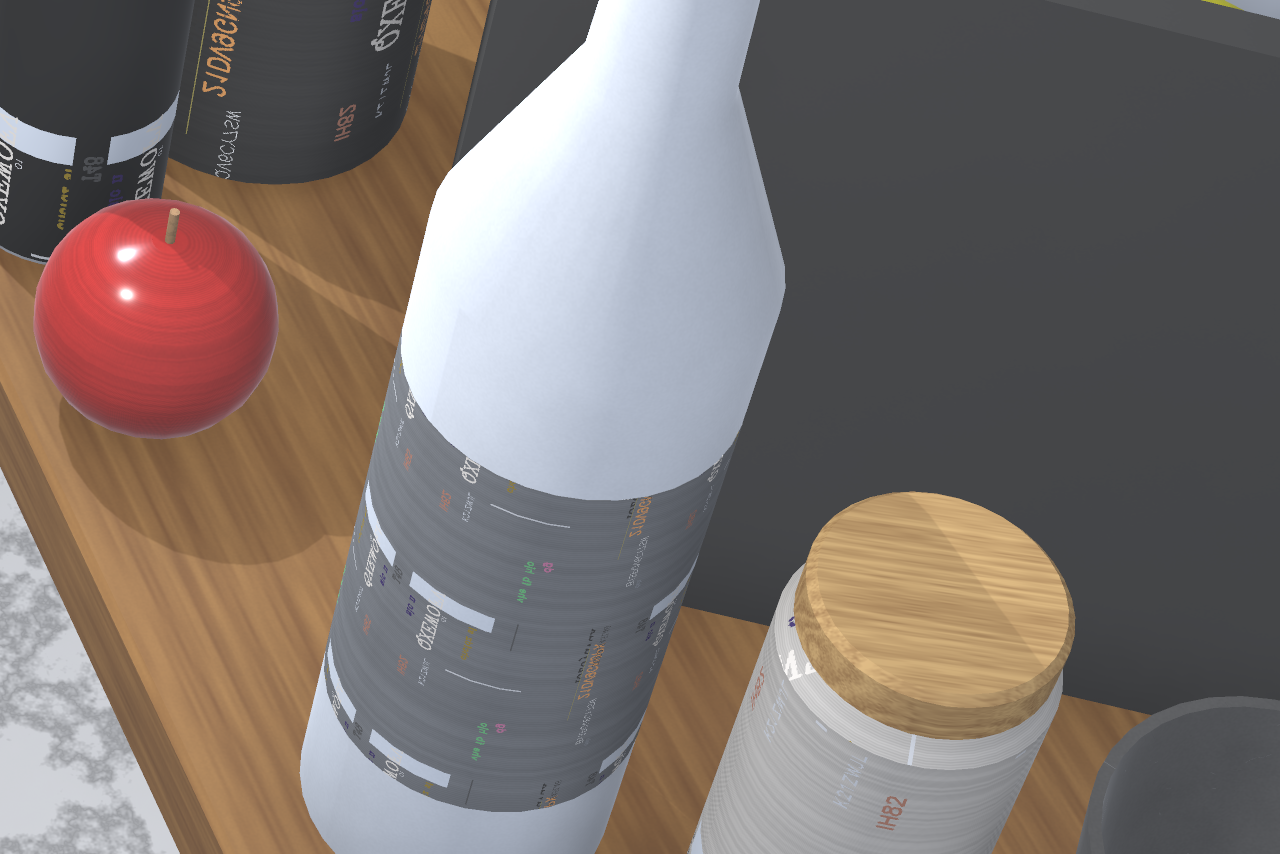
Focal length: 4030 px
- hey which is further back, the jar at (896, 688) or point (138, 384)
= point (138, 384)
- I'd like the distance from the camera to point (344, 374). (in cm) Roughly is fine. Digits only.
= 106
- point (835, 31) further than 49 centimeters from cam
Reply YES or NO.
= YES.
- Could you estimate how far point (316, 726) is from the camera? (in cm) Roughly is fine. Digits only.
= 95
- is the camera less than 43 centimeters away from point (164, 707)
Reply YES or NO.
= NO.
